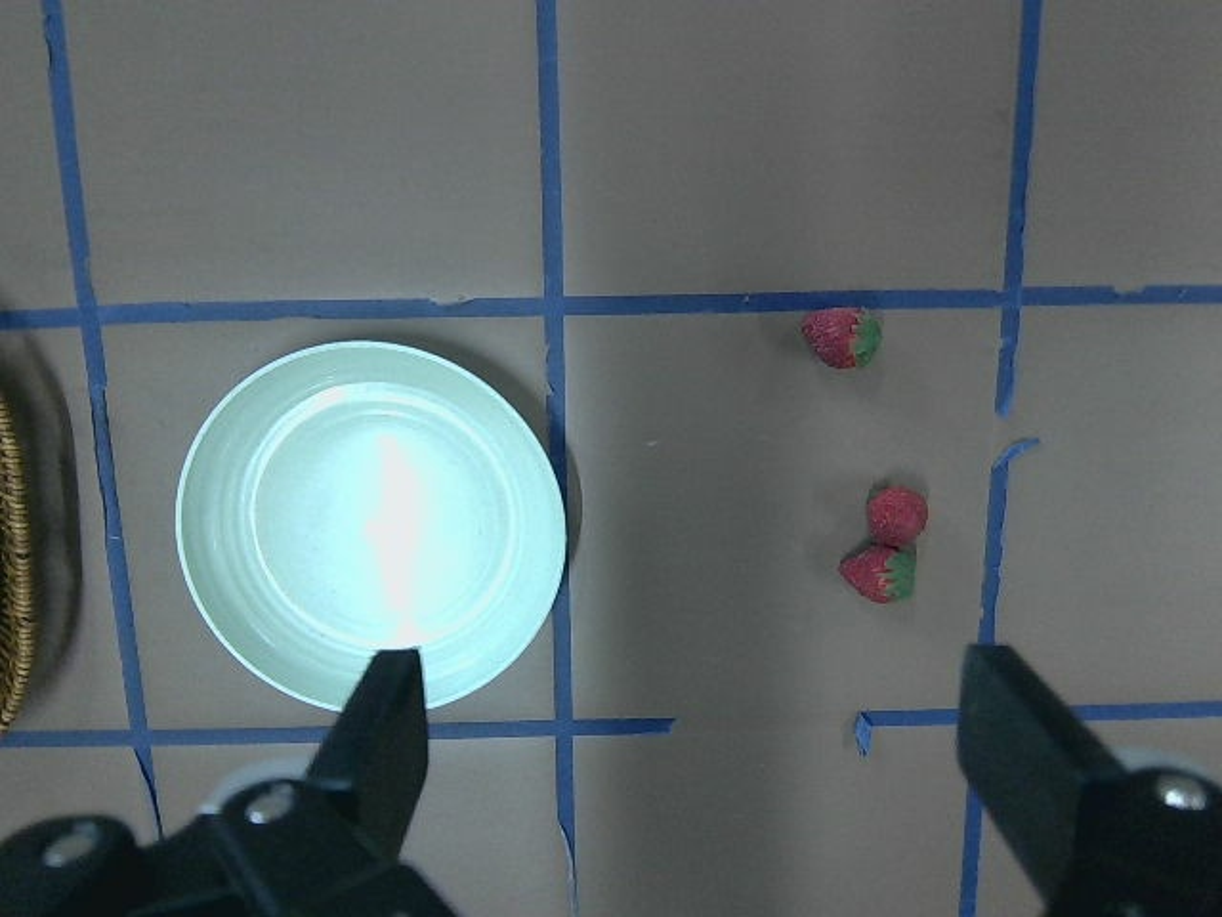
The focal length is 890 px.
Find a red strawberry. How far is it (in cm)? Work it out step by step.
Position in the image: (842, 335)
Opposite edges: (806, 338), (879, 338)
Apparent size = 879 - 806 = 73 px
Actual size ≈ 3.5 cm
Depth = focal length × actual size / apparent size = 890 × 3.5 / 73 = 42.7 cm
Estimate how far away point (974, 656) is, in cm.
14.1
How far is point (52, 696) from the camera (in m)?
0.495
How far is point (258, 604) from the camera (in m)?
0.477
